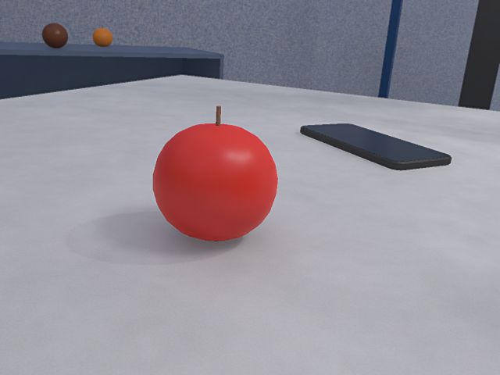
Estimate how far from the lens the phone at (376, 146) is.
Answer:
roughly 47.4 cm
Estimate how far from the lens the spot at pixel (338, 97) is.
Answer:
roughly 84.9 cm
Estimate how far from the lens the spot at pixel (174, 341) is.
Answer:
roughly 18.4 cm
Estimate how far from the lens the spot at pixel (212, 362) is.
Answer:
roughly 17.4 cm
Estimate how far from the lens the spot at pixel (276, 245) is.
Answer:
roughly 26.9 cm
